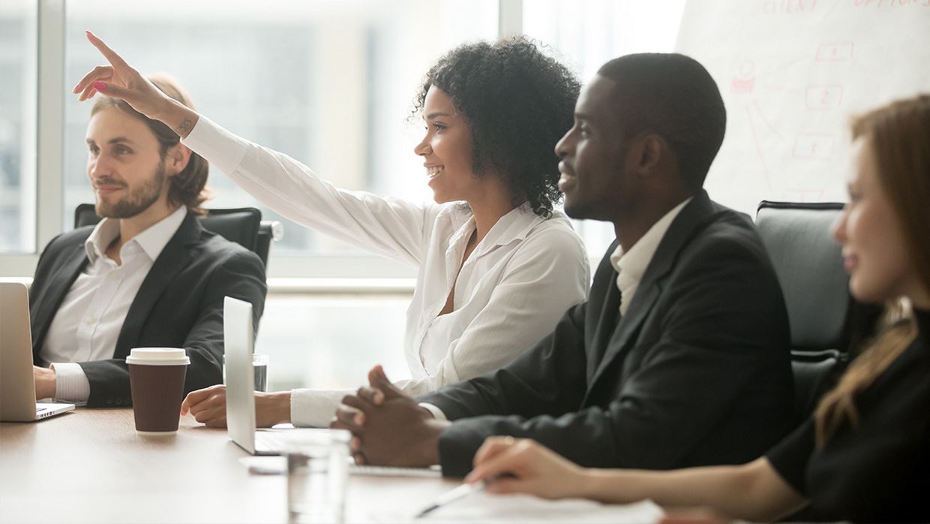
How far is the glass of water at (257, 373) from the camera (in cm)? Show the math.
Opposite edges: (222, 372), (267, 372)
Actual span ~ 6.9 cm
Span in pixels = 267 - 222 = 45 px
Focal length ~ 2510 px
Distance from the camera = focal length * actual span / span in pixels = 2510 * 6.9 / 45 = 384.9 cm
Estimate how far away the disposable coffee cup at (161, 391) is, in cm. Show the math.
Opposite edges: (158, 347), (158, 435)
Actual span ~ 12.7 cm
Span in pixels = 435 - 347 = 88 px
Distance from the camera = focal length * actual span / span in pixels = 2510 * 12.7 / 88 = 362.2 cm
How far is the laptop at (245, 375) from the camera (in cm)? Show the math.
Opposite edges: (225, 297), (310, 435)
Actual span ~ 22.6 cm
Span in pixels = sqrt((310 - 225)**2 + (435 - 297)**2) = 162 px
Distance from the camera = focal length * actual span / span in pixels = 2510 * 22.6 / 162 = 350.2 cm
